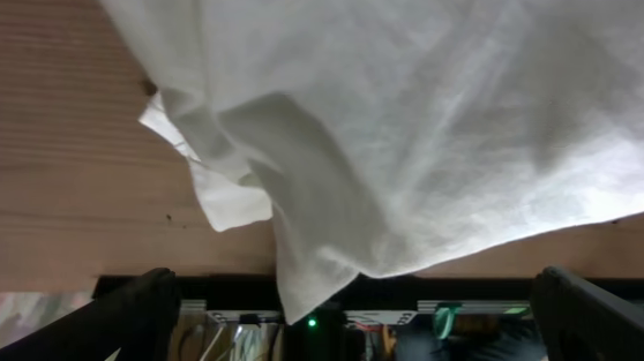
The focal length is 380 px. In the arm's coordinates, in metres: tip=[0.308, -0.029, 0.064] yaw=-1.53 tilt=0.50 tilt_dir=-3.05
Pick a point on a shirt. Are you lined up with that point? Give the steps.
Shirt: at (448, 96)
Going straight down, the gripper lands at: (352, 201)
Error right in the picture ≈ 0.024 m
Error up in the picture ≈ 0.029 m
Picture right, in the arm's axes = (cos(yaw), sin(yaw)) = (cos(-1.53), sin(-1.53)) = (0.041, -0.999)
Picture up, in the arm's axes = (-sin(yaw), cos(yaw)) = (0.999, 0.041)
Move = error right * picture right + error up * picture up = 0.024 * (0.041, -0.999) + 0.029 * (0.999, 0.041) = (0.030, -0.023) m
Target = tip + move = (0.308, -0.029) + (0.030, -0.023) = (0.338, -0.052) m
Length of the move = sqrt(0.030^2 + (-0.023)^2) = 0.038 m
Lined up (within 0.02 m)? 0.038 >= 0.02, so no
